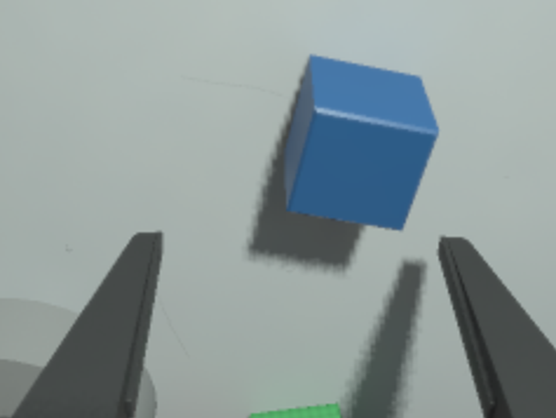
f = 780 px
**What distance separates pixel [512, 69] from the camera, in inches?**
Approximately 6.2 inches.

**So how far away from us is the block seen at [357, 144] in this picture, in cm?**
Close to 14.0 centimetres.

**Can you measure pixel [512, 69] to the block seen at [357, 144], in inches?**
Around 1.6 inches, point to point.

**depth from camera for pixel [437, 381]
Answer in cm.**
About 21.0 centimetres from the camera.

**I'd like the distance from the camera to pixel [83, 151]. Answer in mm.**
Depth: 168 millimetres.

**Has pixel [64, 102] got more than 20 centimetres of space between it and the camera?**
No.

